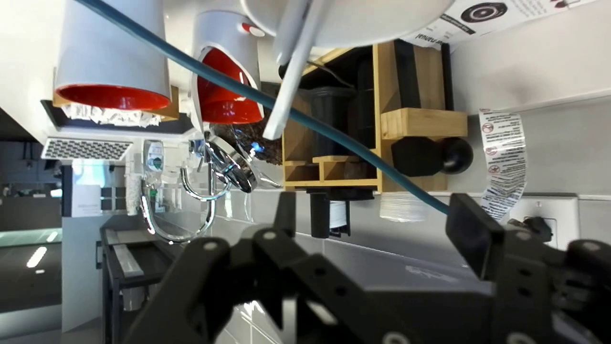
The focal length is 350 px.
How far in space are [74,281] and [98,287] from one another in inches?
7.97

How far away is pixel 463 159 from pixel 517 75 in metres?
0.109

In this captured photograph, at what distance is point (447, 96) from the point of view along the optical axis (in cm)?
45.3

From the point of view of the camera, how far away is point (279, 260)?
10.1 cm

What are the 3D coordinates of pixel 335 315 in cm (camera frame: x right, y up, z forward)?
(0.6, -3.1, 7.7)

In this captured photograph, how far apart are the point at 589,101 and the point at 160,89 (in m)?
0.404

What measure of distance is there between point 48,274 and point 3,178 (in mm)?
1956

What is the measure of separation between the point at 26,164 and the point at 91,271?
3860 millimetres

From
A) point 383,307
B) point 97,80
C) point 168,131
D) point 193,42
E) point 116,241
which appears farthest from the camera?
point 116,241

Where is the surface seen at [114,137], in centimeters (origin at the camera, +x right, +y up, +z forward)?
(-76.4, 14.0, 138.0)

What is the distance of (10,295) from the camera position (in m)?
4.139

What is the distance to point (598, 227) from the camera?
343 mm

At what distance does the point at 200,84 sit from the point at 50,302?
473.0cm

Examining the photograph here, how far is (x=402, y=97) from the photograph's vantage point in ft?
1.312

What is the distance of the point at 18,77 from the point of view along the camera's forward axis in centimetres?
61.0

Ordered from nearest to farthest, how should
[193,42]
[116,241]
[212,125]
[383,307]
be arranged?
[383,307]
[193,42]
[212,125]
[116,241]

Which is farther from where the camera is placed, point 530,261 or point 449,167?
point 449,167

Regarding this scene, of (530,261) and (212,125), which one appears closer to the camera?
(530,261)

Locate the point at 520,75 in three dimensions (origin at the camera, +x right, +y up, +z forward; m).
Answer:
(0.236, 0.109, 0.390)

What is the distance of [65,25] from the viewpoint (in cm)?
28.4

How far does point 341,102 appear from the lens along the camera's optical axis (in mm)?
547

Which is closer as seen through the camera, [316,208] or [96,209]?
[316,208]

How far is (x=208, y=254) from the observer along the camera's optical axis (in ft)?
0.350
